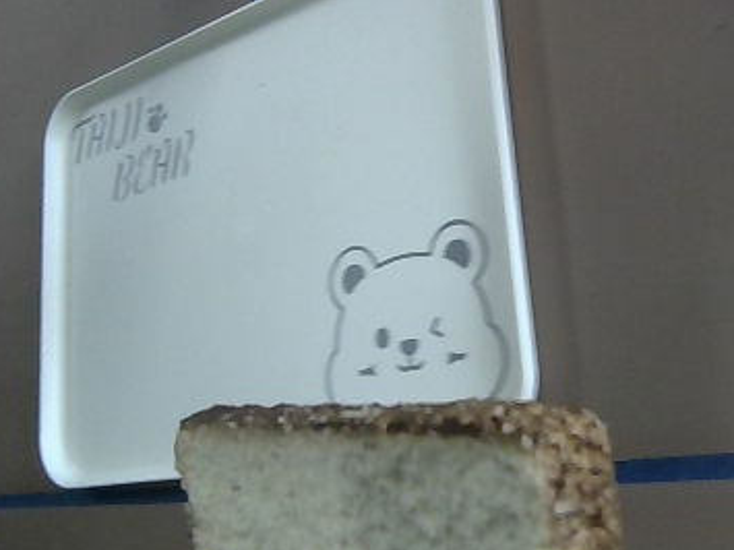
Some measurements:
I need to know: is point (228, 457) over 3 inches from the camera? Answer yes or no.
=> yes
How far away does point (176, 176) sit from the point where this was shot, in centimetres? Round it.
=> around 61 centimetres
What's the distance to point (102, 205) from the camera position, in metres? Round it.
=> around 0.66 metres
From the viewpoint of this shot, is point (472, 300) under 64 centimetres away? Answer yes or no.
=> yes
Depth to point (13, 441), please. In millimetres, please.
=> around 695 millimetres
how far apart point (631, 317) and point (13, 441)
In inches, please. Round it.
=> around 19 inches
